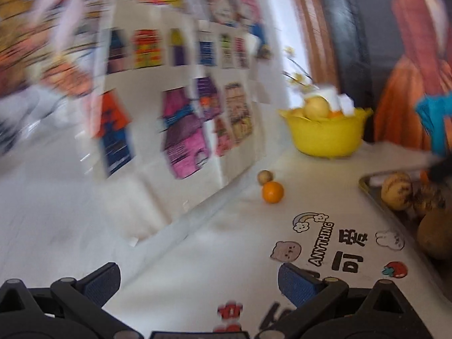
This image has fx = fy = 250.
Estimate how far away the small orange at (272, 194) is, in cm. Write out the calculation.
Real span ≈ 3.3 cm
Endpoints: (272, 203), (273, 181)
Span in pixels = √((273 − 272)² + (203 − 181)²) = 22 px
Depth = focal length × real span / span in pixels = 250 × 3.3 / 22 = 37.5 cm
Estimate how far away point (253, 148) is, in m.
0.447
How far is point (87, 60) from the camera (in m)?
0.187
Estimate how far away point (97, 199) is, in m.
0.224
